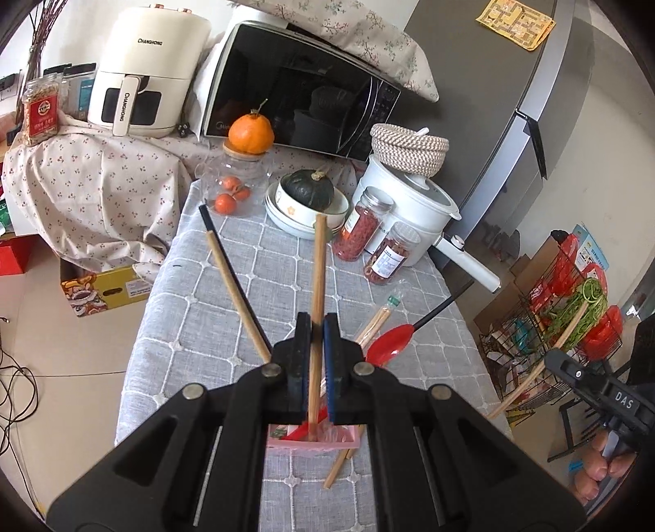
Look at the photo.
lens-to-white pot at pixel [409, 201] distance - 434 mm
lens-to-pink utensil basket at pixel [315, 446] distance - 142 mm
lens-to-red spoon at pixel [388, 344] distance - 175 mm
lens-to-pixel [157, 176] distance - 406 mm
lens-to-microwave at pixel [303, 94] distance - 451 mm
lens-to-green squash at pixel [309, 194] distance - 456 mm
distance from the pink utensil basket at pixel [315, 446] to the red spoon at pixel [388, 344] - 94 mm
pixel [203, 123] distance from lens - 406 mm
